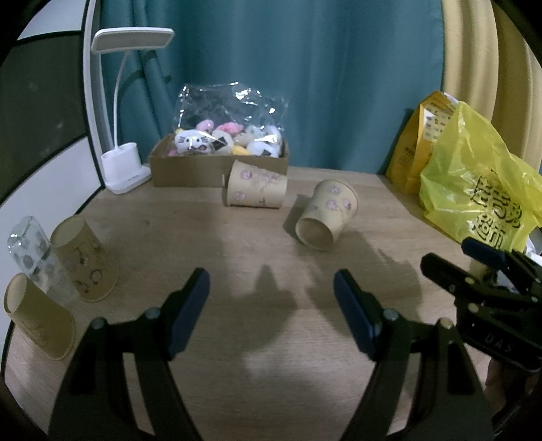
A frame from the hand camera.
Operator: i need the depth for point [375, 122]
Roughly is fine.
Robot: 38 cm.
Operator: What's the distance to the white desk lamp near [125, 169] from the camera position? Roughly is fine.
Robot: 35 cm.
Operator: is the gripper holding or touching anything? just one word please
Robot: nothing
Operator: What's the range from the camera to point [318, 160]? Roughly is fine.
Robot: 48 cm.
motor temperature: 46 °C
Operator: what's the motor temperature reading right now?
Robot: the motor temperature is 46 °C.
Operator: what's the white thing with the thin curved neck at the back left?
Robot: it's a desk lamp.
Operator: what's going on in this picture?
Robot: a robot's black gripper fingers reach over a wooden table with some cups or cylinders, a desk lamp, a box of plush toys and a couple of yellow bags on it.
